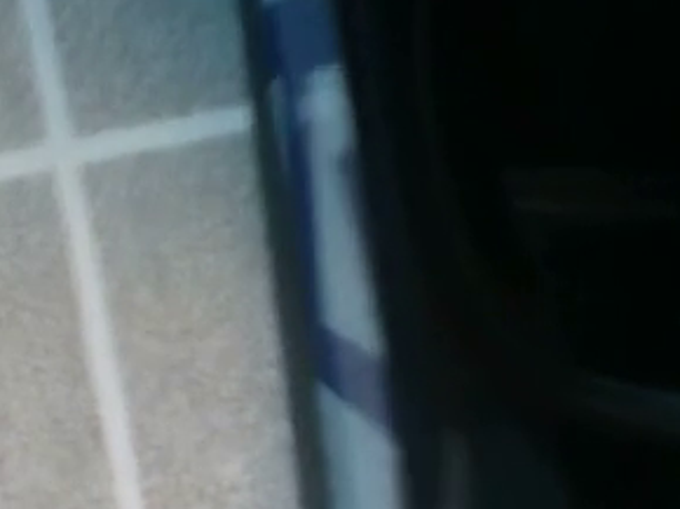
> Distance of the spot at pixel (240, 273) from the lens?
around 0.159m
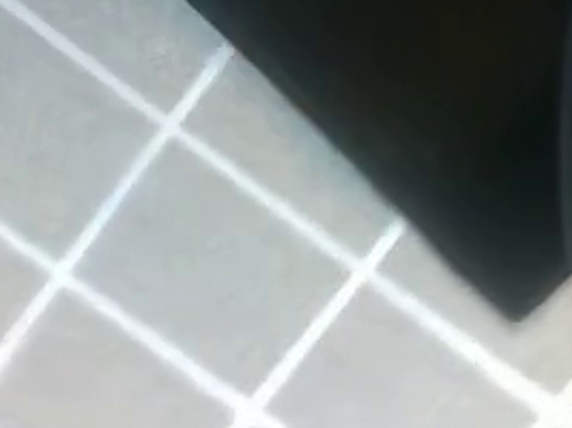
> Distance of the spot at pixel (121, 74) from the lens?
around 0.264m
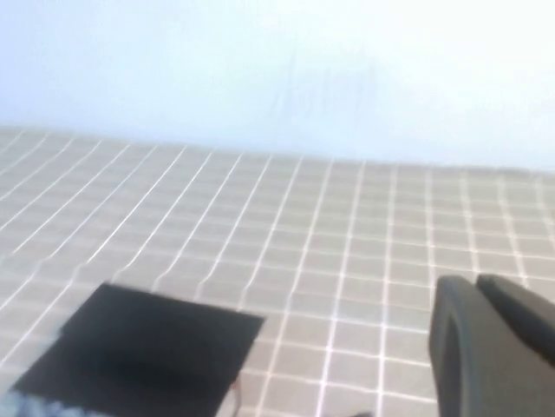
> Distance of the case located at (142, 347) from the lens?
around 0.448m
